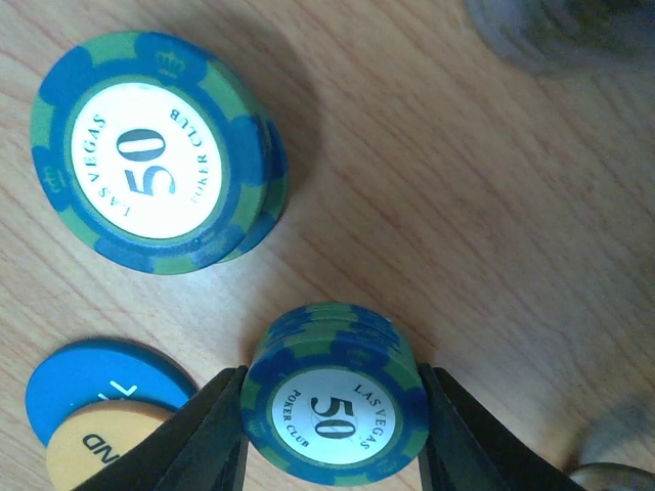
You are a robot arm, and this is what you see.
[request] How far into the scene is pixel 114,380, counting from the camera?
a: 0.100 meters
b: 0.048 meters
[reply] a
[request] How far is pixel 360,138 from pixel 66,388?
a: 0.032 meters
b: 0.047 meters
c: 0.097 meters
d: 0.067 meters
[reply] c
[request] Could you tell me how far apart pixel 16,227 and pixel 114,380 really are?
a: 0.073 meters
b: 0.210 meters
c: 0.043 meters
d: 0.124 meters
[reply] c
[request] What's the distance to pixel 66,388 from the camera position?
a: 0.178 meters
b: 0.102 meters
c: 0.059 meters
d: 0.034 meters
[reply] b
